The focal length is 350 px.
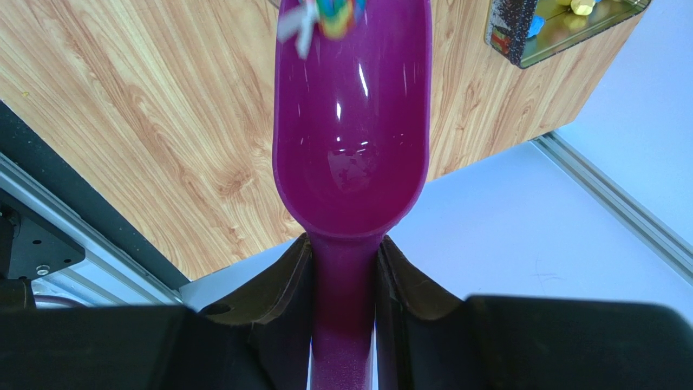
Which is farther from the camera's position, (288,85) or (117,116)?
(117,116)

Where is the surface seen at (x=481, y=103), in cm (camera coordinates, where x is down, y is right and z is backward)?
(-12.2, 18.8, -47.1)

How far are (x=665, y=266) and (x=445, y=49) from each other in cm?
50.1

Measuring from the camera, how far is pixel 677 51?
462mm

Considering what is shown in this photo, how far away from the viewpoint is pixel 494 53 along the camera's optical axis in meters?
0.41

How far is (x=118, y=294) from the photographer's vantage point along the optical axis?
43.7 centimetres

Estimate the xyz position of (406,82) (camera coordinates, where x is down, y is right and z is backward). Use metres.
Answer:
(-0.037, 0.021, -0.115)

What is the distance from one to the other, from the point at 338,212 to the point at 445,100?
1.190 feet

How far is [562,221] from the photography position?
1.957ft

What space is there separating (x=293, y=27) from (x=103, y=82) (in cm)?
21.3

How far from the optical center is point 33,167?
0.29 metres

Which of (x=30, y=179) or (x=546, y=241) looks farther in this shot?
(x=546, y=241)

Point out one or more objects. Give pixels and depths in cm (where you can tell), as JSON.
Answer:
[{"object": "glossy purple scoop", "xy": [350, 122], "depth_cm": 11.6}, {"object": "candies", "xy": [325, 14]}]

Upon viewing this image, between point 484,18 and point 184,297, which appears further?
point 184,297

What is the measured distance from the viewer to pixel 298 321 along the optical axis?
0.09 metres

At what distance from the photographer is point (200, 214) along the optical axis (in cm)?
39.7

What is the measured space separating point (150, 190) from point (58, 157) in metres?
0.08

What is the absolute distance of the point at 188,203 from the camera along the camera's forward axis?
0.38m
